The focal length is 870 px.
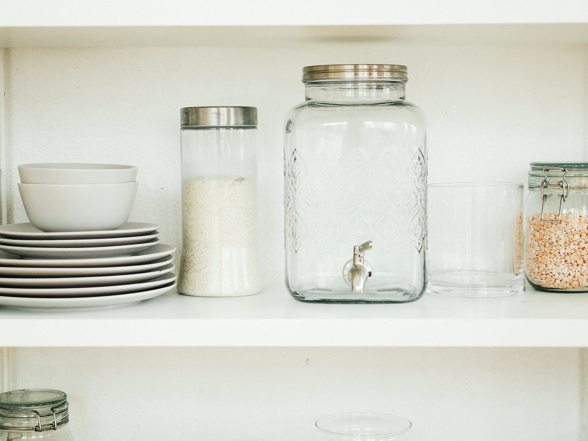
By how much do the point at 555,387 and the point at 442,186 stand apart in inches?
16.1

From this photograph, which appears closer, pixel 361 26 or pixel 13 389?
pixel 361 26

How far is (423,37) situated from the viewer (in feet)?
4.20

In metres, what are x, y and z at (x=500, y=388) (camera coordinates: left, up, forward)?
(-0.35, -0.28, 1.47)

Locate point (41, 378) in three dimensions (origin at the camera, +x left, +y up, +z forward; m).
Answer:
(0.43, -0.27, 1.48)

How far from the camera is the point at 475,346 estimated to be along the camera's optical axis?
1.13m

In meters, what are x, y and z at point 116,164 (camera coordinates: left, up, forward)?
(0.30, 0.10, 1.46)

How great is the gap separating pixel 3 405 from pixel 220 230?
1.38 feet

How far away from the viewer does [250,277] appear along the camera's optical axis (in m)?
1.32

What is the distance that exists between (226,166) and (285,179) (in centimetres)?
10

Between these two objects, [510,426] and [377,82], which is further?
[510,426]

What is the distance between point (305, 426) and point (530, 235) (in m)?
0.50

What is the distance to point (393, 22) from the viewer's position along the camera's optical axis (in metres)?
1.10

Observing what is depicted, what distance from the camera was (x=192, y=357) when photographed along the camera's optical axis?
4.85ft

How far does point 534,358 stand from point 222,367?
1.72 ft

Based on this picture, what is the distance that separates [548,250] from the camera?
4.34 ft

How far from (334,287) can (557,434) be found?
0.50 meters

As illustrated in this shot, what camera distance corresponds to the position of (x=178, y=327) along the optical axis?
112cm

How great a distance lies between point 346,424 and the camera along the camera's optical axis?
1.40m

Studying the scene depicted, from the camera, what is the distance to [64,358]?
4.84ft
